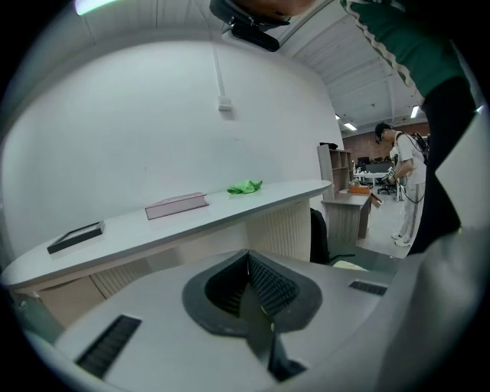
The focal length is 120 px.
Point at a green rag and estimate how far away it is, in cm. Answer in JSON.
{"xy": [246, 185], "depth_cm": 40.8}
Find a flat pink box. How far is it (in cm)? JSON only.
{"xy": [176, 206], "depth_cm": 25.9}
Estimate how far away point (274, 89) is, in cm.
80.4
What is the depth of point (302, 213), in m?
0.37
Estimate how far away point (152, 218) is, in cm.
23.1
